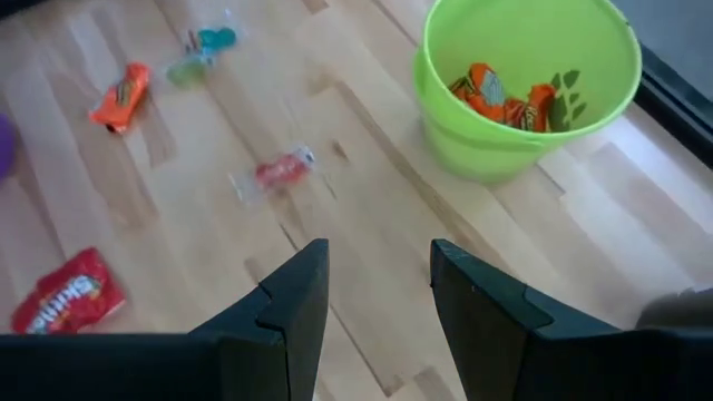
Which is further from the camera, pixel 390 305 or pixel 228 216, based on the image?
pixel 228 216

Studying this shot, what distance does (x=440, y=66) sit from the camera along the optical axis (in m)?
0.317

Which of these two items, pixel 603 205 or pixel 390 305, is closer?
pixel 390 305

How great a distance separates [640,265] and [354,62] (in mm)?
325

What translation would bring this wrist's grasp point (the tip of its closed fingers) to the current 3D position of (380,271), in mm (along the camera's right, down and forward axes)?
(11, 43, 200)

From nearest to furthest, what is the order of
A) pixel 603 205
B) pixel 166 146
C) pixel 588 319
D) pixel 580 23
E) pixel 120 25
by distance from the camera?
pixel 588 319 < pixel 580 23 < pixel 603 205 < pixel 166 146 < pixel 120 25

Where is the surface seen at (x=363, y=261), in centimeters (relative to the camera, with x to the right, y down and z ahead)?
(0.7, 5.3, 31.3)

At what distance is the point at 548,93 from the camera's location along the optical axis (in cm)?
31.9

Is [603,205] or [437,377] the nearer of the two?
[437,377]

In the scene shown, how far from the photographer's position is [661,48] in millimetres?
1422

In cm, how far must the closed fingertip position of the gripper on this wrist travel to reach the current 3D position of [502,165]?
20.3

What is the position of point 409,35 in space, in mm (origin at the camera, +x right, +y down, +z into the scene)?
(60, -180, 397)

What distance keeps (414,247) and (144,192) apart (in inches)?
10.09

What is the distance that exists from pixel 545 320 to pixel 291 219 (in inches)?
11.08

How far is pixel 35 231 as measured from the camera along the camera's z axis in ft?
1.080

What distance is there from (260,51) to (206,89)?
71 millimetres

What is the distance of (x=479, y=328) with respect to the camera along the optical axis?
75 mm

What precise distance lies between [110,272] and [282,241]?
0.152 metres

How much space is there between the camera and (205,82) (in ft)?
1.253

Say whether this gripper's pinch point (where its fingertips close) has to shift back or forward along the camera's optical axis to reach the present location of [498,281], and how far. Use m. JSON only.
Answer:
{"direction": "back", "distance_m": 0.033}

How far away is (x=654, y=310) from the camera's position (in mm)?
287

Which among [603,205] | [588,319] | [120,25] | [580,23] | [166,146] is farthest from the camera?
[120,25]

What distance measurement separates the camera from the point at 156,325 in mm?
298

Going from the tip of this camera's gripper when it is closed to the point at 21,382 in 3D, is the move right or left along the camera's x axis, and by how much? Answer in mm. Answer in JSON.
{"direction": "left", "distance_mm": 44}

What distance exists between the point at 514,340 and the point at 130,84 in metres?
0.420

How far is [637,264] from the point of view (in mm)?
305

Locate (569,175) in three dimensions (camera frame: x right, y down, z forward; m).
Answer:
(0.199, -0.022, 0.335)
